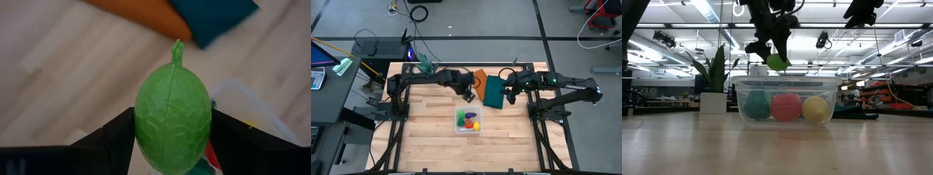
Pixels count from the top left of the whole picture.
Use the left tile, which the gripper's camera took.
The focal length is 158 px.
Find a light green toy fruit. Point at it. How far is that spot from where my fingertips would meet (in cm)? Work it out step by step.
Where the fingertips would meet: pixel (171, 116), depth ~ 11.0 cm
Light green toy fruit: pixel (172, 122), depth ~ 7.9 cm
Forward = object depth - fingertip depth = 7.9 - 11.0 = -3.1 cm
Right of the fingertips ~ -0.2 cm
Down from the fingertips ~ -0.2 cm
Straight-line distance = sqrt(forward**2 + right**2 + down**2) = sqrt((-3.1)**2 + (-0.2)**2 + (-0.2)**2) = 3.1 cm
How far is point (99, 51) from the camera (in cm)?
23.3
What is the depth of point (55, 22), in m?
0.22
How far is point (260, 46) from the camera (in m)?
0.29
